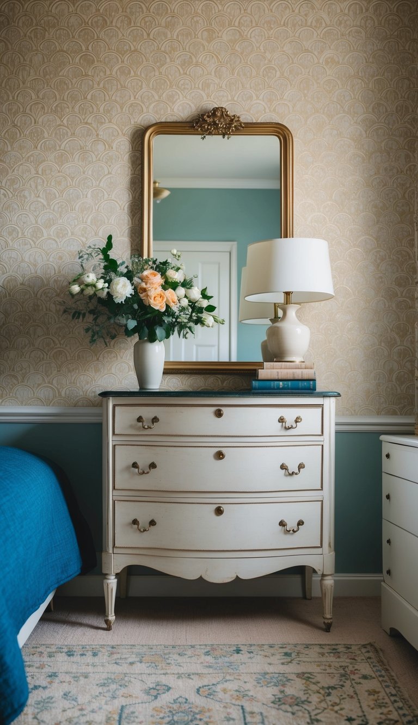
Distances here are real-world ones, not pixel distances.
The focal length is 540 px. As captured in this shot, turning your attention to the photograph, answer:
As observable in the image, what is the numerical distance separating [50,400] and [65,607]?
3.05ft

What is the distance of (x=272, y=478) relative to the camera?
2076 mm

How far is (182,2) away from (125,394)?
6.26 feet

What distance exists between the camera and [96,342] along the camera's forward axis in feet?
8.42

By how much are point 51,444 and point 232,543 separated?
1.04m

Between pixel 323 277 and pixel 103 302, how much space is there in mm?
942

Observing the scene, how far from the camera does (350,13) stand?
8.47ft

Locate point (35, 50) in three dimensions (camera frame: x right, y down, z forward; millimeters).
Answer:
(-825, -1486, 2570)

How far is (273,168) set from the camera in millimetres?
2574

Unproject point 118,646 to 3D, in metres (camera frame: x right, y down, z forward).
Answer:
(-0.34, 1.05, 2.00)

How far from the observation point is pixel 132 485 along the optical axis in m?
2.09

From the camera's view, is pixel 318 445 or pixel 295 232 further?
pixel 295 232

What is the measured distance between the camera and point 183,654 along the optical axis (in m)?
1.94

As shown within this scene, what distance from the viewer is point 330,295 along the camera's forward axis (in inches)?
93.8

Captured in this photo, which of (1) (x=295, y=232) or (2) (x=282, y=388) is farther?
(1) (x=295, y=232)

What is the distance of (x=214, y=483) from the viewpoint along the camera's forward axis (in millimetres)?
2059

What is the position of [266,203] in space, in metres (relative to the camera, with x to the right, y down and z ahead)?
(0.27, -0.75, 2.57)

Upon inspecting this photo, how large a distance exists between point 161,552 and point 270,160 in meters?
1.83

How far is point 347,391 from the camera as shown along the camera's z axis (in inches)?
102

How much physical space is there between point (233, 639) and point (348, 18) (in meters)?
2.81

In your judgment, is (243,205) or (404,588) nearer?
(404,588)
